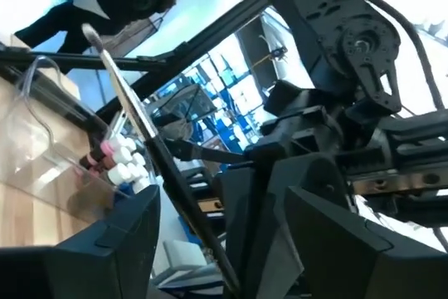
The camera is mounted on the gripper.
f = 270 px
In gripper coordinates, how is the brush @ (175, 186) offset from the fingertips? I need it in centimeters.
Left: 2.0 cm / up: 1.0 cm / back: 0.9 cm
